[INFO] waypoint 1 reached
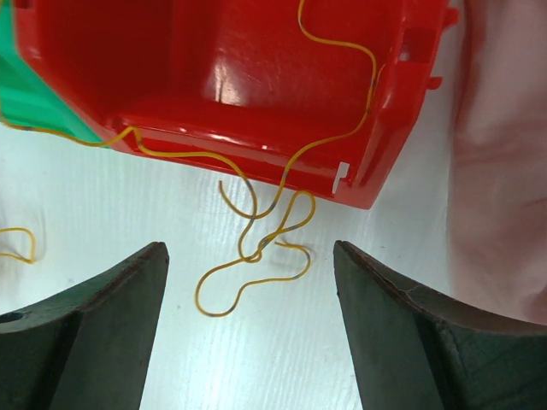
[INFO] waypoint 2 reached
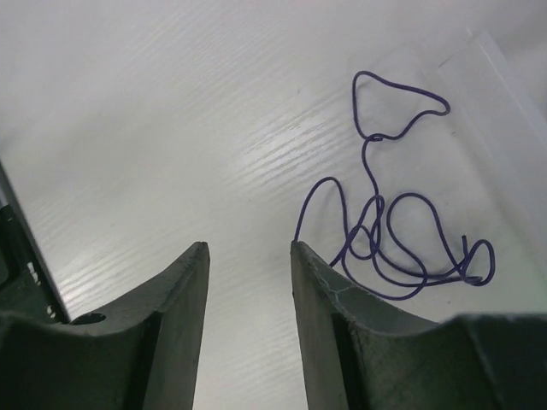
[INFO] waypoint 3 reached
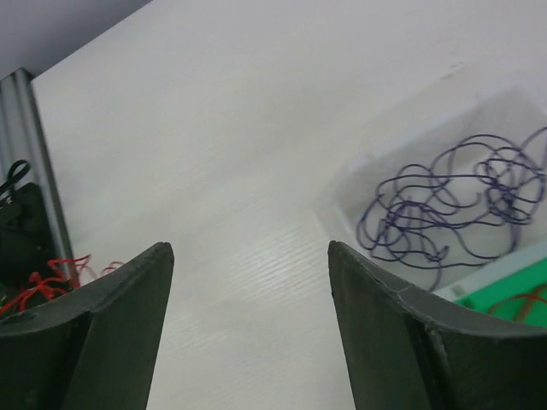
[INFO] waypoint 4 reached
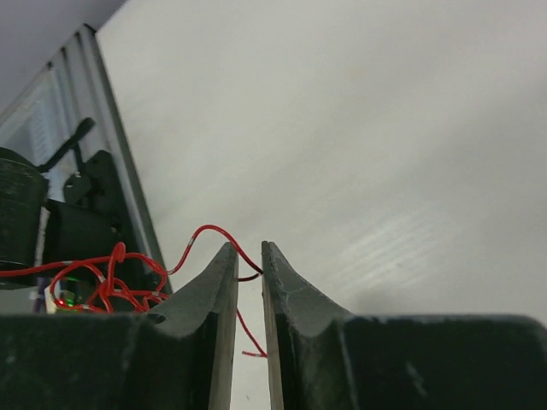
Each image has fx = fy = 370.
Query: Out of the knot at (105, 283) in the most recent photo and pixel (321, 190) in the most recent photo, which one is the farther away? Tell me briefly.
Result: The knot at (105, 283) in the most recent photo is further.
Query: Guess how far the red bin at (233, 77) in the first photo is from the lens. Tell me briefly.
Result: 17.3 cm, roughly.
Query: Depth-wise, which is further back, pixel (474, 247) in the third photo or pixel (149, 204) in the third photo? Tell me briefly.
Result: It's pixel (149, 204) in the third photo.
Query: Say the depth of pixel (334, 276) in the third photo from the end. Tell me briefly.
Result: Close to 10.5 cm.
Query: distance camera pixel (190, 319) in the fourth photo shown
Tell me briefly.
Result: Around 7.2 cm.
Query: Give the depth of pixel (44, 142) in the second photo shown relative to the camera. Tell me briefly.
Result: About 25.3 cm.
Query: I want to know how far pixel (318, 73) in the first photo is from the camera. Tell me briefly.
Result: It's roughly 16.3 cm from the lens.
